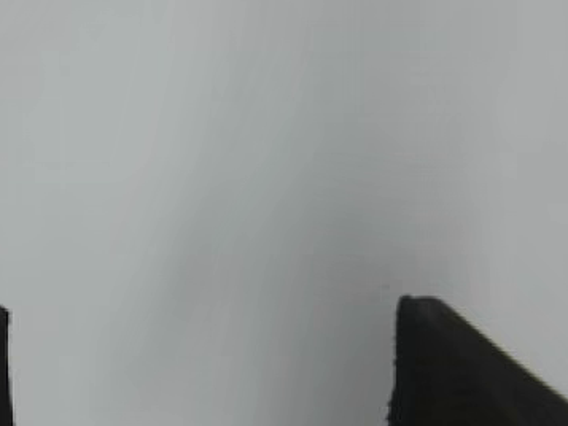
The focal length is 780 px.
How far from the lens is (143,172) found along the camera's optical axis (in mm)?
350

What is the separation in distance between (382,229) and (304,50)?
0.309 ft

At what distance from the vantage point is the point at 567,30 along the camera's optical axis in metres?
0.394

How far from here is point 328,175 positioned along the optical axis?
36.0cm

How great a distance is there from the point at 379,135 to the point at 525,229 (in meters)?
0.077

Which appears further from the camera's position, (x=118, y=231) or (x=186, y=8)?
(x=186, y=8)

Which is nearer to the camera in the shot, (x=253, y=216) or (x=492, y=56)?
(x=253, y=216)

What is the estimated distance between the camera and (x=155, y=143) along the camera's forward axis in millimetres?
354

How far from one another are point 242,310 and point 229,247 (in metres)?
0.029

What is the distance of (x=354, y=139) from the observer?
366mm

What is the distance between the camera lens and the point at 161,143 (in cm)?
35.5

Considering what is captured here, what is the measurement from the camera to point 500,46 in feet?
1.272

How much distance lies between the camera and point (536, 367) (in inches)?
13.69

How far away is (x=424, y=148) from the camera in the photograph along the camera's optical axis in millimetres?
369

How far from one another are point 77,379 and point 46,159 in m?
0.099

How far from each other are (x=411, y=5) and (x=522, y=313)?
155mm

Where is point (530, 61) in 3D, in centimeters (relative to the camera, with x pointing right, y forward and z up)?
(11.8, 38.7, 7.3)

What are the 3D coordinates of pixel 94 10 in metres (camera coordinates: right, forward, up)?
(-0.091, 0.368, 0.098)

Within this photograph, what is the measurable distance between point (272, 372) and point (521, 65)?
0.189 metres

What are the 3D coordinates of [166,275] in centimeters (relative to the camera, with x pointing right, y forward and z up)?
(-5.1, 33.9, -2.8)

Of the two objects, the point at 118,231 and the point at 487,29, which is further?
the point at 487,29
